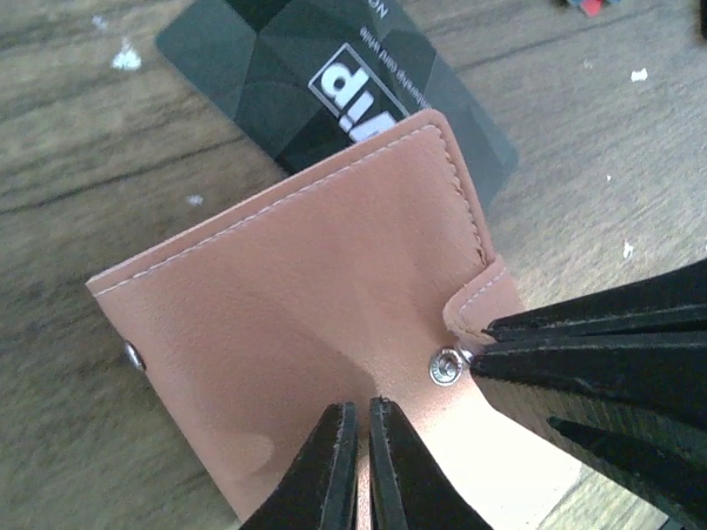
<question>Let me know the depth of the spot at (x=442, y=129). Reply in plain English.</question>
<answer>In this image, the depth of the spot at (x=442, y=129) is roughly 96 millimetres.</answer>
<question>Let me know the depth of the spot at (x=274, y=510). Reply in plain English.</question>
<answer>In this image, the depth of the spot at (x=274, y=510) is roughly 56 millimetres.</answer>
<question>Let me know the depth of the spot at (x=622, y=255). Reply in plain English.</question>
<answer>In this image, the depth of the spot at (x=622, y=255) is roughly 155 millimetres.</answer>
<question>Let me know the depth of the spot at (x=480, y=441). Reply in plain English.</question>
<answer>In this image, the depth of the spot at (x=480, y=441) is roughly 100 millimetres.</answer>
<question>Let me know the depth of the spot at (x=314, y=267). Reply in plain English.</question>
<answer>In this image, the depth of the spot at (x=314, y=267) is roughly 85 millimetres.</answer>
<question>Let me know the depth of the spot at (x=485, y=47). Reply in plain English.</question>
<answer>In this image, the depth of the spot at (x=485, y=47) is roughly 128 millimetres.</answer>
